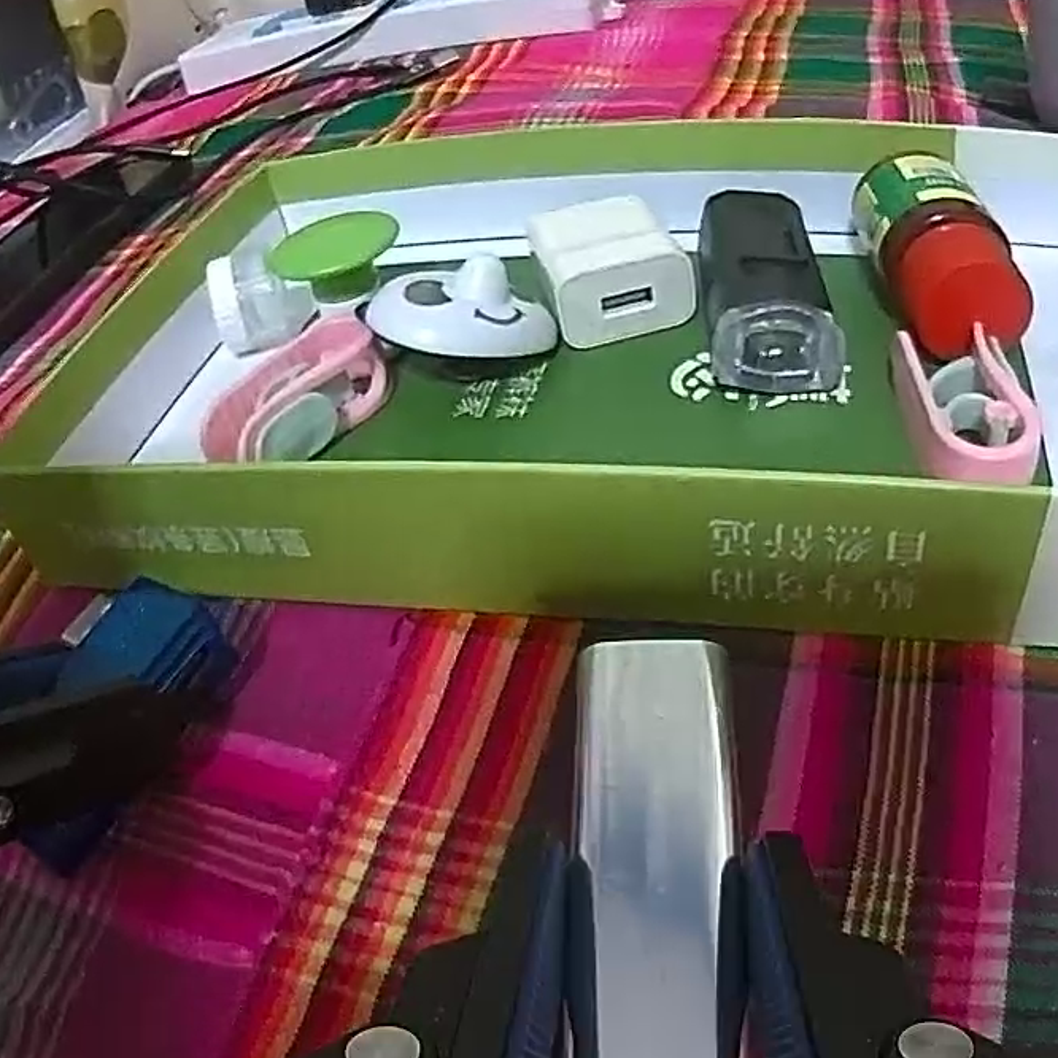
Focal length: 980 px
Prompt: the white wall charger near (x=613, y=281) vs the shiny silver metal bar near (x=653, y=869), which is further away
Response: the white wall charger

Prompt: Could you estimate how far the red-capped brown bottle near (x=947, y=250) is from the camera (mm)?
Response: 189 millimetres

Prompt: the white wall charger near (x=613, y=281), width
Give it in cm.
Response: 3.1 centimetres

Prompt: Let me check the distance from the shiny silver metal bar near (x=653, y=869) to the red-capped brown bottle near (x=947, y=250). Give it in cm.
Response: 14.3 centimetres

